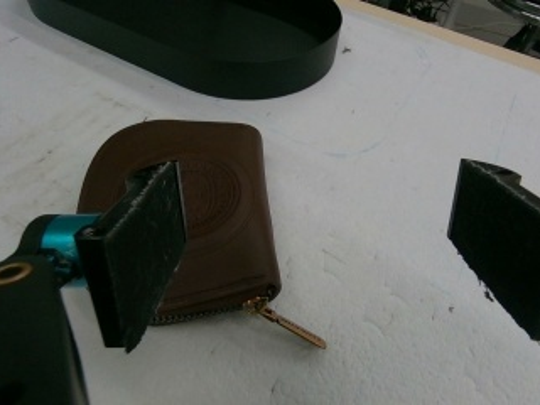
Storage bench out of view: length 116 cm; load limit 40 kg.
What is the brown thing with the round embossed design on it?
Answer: It looks like a leather zip-up wallet or pouch.
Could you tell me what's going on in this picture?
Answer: A robot gripper with two black fingers is held open over a white surface, where a zipped leather item lies near a dark, round-ended tray.
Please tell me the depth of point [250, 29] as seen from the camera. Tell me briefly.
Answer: Around 12.6 inches.
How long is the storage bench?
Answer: 116 cm
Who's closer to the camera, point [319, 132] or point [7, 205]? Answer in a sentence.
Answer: The closer one is point [7, 205].
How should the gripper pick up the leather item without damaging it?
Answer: Grip it gently across its sides, keeping the fingers clear of the dangling zipper pull.
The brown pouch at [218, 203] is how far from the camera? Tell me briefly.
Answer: Somewhere near 6.4 inches.
